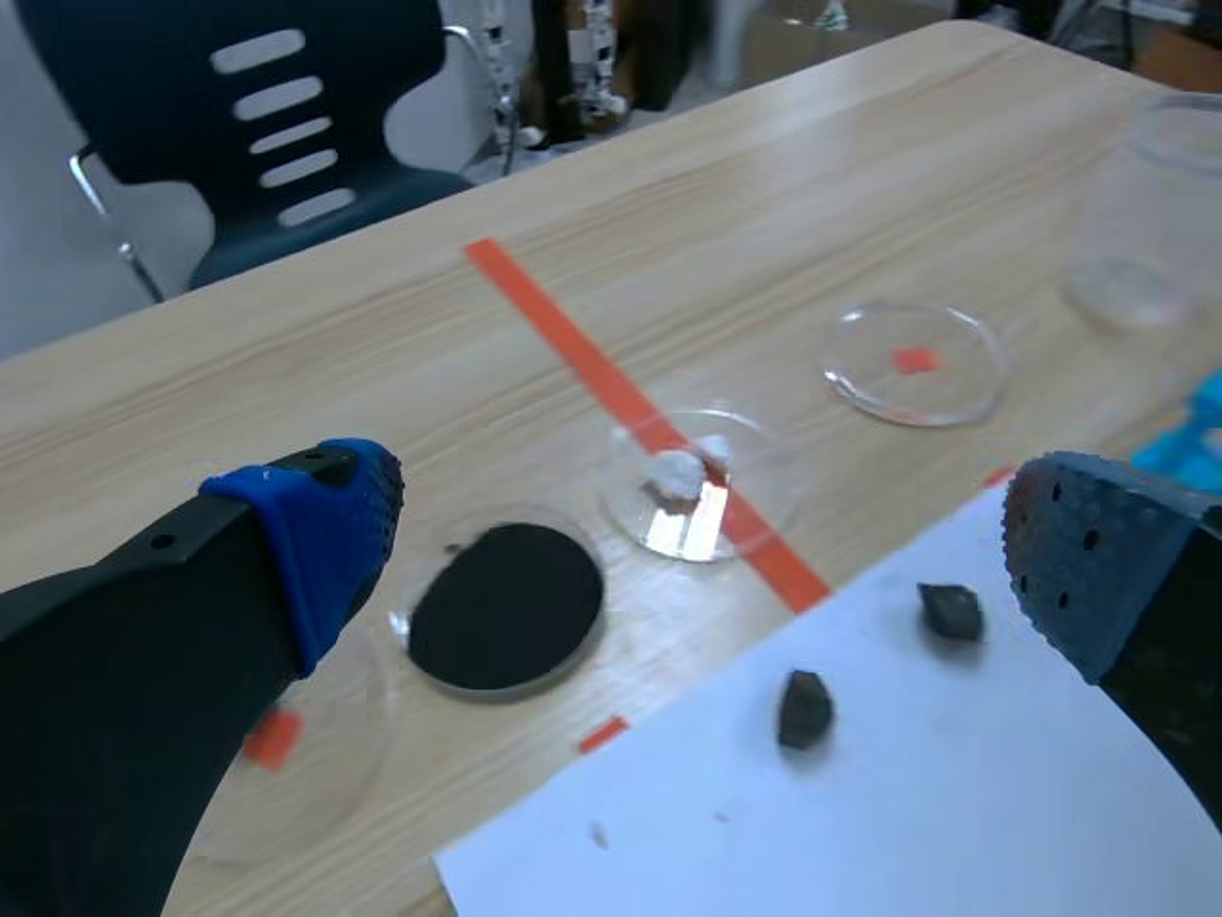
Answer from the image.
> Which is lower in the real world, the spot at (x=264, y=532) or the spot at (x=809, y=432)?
The spot at (x=809, y=432)
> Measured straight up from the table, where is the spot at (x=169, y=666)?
Approximately 212 millimeters
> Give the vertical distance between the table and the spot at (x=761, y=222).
Approximately 0 millimeters
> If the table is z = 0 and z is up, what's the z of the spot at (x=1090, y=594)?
Approximately 197 millimeters
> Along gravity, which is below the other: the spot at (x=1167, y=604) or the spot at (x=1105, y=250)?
The spot at (x=1105, y=250)
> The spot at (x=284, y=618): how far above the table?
Approximately 197 millimeters
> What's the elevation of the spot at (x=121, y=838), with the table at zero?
Approximately 208 millimeters
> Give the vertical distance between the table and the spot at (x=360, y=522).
Approximately 193 millimeters
